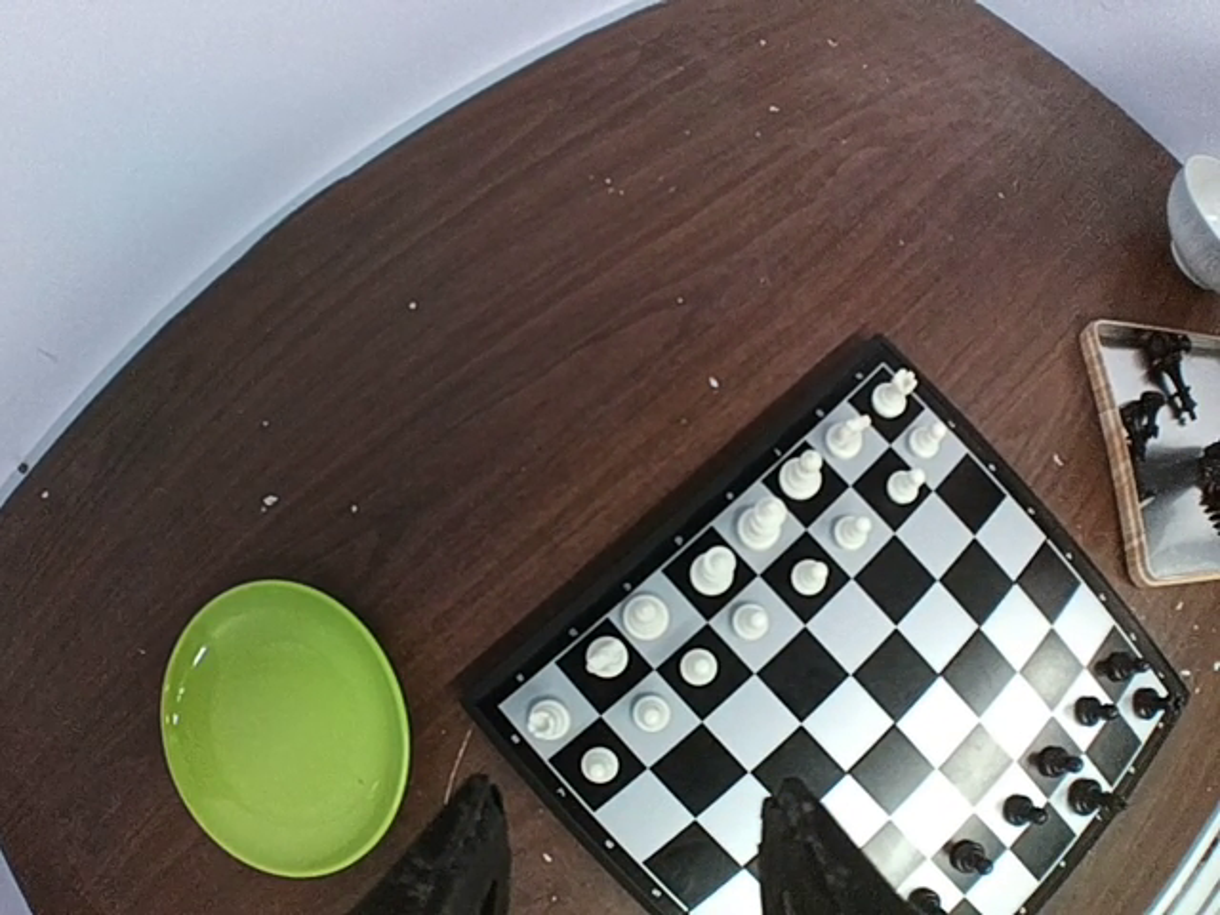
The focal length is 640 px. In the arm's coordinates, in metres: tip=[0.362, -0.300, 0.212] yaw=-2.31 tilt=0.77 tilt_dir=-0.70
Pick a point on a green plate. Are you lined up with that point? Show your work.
Green plate: pixel (286, 738)
Where the gripper would land, going straight down: (649, 738)
Gap right in the image: about -0.184 m
Gap up in the image: about -0.015 m
Image right, in the arm's axes = (cos(yaw), sin(yaw)) = (cos(-2.31), sin(-2.31)) = (-0.674, -0.739)
Image up, in the arm's axes = (-sin(yaw), cos(yaw)) = (0.739, -0.674)
Move = gap right * image right + gap up * image up = -0.184 * (-0.674, -0.739) + (-0.015) * (0.739, -0.674) = (0.113, 0.146) m
New position = tip + move = (0.362, -0.300) + (0.113, 0.146) = (0.475, -0.154) m
Length of the move = sqrt(0.113^2 + 0.146^2) = 0.185 m
Lined up (within 0.02 m)? 0.185 >= 0.02, so no
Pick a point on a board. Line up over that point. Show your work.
Board: pixel (908, 691)
Where the gripper would land, going straight down: (649, 738)
Gap right in the image: about 0.120 m
Gap up in the image: about 0.015 m
Image right, in the arm's axes = (cos(yaw), sin(yaw)) = (cos(-2.31), sin(-2.31)) = (-0.674, -0.739)
Image up, in the arm's axes = (-sin(yaw), cos(yaw)) = (0.739, -0.674)
Move = gap right * image right + gap up * image up = 0.120 * (-0.674, -0.739) + 0.015 * (0.739, -0.674) = (-0.070, -0.099) m
New position = tip + move = (0.362, -0.300) + (-0.070, -0.099) = (0.292, -0.399) m
Length of the move = sqrt((-0.070)^2 + (-0.099)^2) = 0.121 m
Already lined up (within 0.02 m)? 0.121 >= 0.02, so no
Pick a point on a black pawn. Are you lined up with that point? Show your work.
Black pawn: pixel (967, 856)
Where the gripper would land, going straight down: (649, 738)
Gap right in the image: about 0.149 m
Gap up in the image: about -0.068 m
Image right, in the arm's axes = (cos(yaw), sin(yaw)) = (cos(-2.31), sin(-2.31)) = (-0.674, -0.739)
Image up, in the arm's axes = (-sin(yaw), cos(yaw)) = (0.739, -0.674)
Move = gap right * image right + gap up * image up = 0.149 * (-0.674, -0.739) + (-0.068) * (0.739, -0.674) = (-0.151, -0.064) m
New position = tip + move = (0.362, -0.300) + (-0.151, -0.064) = (0.211, -0.364) m
Length of the move = sqrt((-0.151)^2 + (-0.064)^2) = 0.164 m
Lined up (within 0.02 m)? 0.164 >= 0.02, so no
